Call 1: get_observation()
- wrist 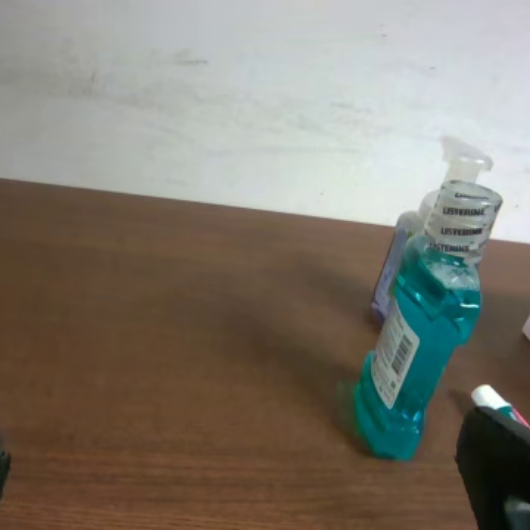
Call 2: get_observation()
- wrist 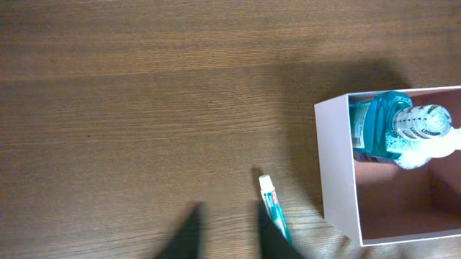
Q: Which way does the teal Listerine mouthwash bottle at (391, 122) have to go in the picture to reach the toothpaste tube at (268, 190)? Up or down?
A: down
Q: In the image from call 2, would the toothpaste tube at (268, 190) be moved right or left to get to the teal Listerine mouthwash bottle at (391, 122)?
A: right
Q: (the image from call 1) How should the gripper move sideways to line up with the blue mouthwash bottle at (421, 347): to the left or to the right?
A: right
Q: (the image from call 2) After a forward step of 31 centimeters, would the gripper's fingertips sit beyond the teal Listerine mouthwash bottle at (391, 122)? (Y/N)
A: Y
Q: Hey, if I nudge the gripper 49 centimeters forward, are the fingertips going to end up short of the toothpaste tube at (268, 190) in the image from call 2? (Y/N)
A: N
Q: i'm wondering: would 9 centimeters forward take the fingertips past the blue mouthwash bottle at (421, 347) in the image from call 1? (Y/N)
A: N
